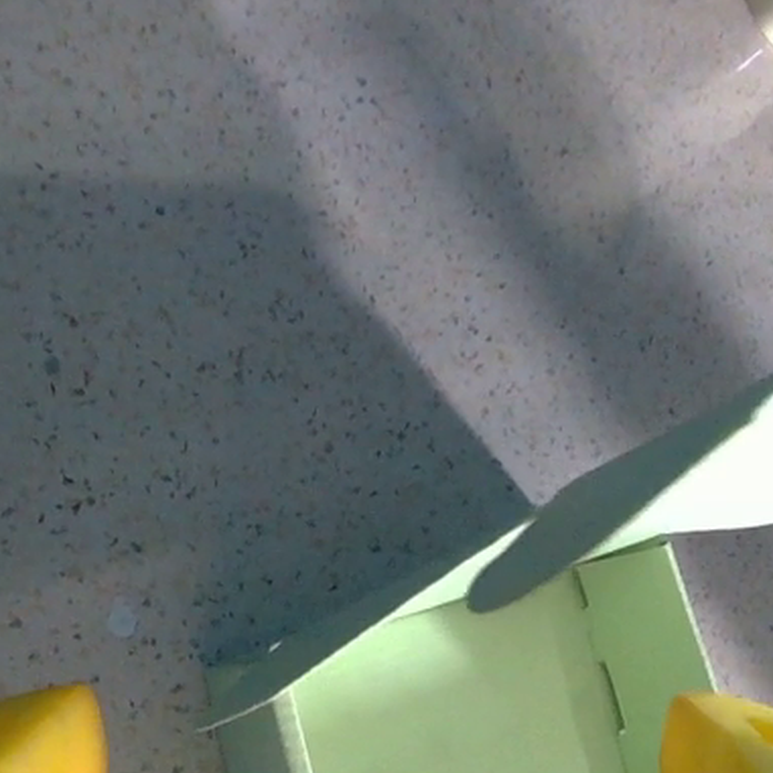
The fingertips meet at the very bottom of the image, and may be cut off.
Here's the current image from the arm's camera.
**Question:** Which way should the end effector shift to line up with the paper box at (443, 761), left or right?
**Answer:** right

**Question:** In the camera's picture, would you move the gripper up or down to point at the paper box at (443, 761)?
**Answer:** down

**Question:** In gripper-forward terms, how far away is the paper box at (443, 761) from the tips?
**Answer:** approx. 10.5cm

